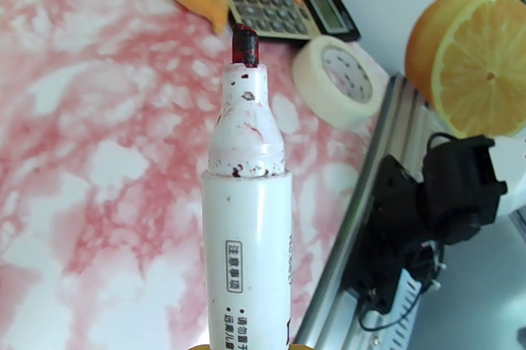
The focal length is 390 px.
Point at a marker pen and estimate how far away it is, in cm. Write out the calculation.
Pixel: (246, 232)
Edges: (204, 243), (291, 243)
Apparent size = 291 - 204 = 87 px
True size ≈ 1.5 cm
Depth = focal length * true size / apparent size = 390 * 1.5 / 87 = 6.7 cm
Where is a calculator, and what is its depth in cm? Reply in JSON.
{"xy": [283, 0], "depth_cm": 46.3}
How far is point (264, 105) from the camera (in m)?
0.066
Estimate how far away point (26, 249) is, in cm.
22.0
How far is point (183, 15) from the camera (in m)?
0.386
